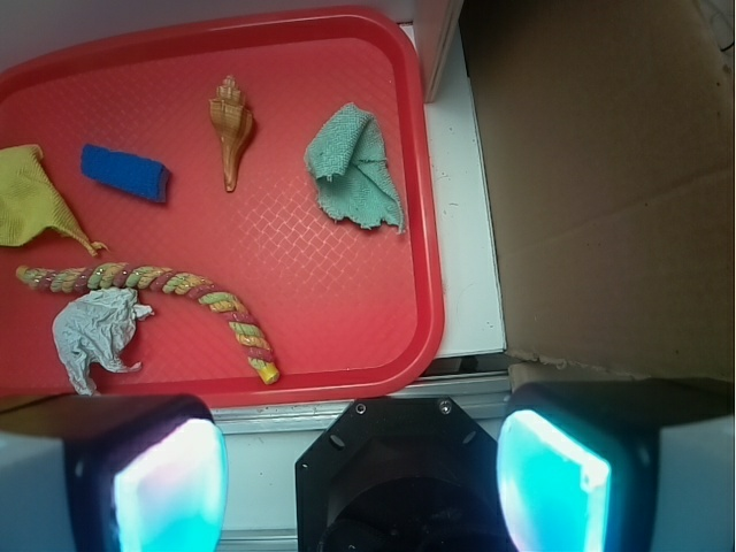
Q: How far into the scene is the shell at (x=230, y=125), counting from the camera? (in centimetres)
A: 29.7 centimetres
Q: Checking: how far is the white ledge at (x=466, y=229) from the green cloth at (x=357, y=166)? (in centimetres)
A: 10.3 centimetres
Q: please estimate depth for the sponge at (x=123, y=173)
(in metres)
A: 0.298 metres
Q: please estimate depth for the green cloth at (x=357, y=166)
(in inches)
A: 11.7 inches
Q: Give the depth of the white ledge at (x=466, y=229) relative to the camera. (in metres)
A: 0.312 metres
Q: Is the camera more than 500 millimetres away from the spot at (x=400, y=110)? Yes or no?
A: no
